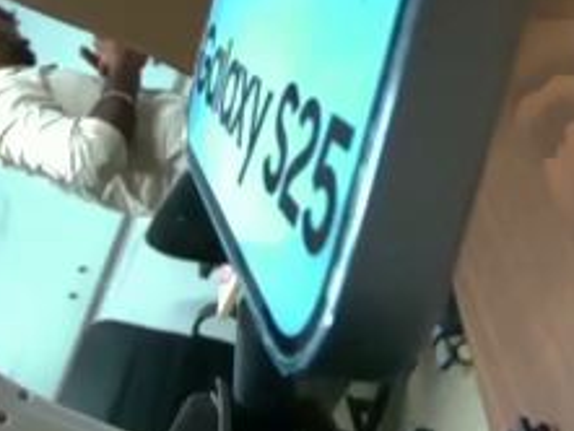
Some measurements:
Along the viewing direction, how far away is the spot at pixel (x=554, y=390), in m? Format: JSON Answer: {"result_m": 0.558}
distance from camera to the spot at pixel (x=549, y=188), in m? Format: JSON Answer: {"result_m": 0.642}
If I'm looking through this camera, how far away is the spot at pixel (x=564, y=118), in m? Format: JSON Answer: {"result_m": 0.653}
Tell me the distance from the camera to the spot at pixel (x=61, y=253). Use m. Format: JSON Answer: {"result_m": 3.141}
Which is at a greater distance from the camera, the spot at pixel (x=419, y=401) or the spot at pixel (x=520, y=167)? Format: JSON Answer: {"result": "spot at pixel (x=419, y=401)"}
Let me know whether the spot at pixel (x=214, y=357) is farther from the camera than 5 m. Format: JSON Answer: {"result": false}
